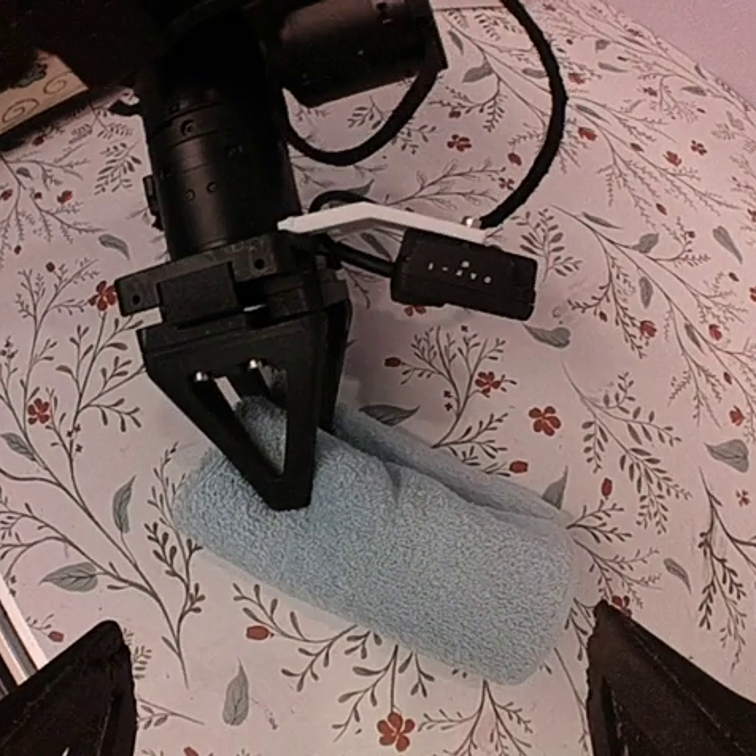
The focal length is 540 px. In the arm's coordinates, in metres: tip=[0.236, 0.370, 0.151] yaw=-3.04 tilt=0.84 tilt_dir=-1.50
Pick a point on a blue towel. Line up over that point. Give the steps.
Blue towel: at (431, 551)
Going straight down, the gripper lands at: (351, 624)
Offset right in the picture ≈ 0.030 m
Offset up in the picture ≈ 0.027 m
Picture right, in the arm's axes = (cos(yaw), sin(yaw)) = (cos(-3.04), sin(-3.04)) = (-0.995, -0.101)
Picture up, in the arm's axes = (-sin(yaw), cos(yaw)) = (0.101, -0.995)
Move = offset right × picture right + offset up × picture up = 0.030 × (-0.995, -0.101) + 0.027 × (0.101, -0.995) = (-0.027, -0.030) m
New position = tip + move = (0.236, 0.370) + (-0.027, -0.030) = (0.209, 0.340) m
Distance to move = √((-0.027)² + (-0.030)²) = 0.040 m
Lined up before moving (within 0.02 m)? 0.040 ≥ 0.02, so no
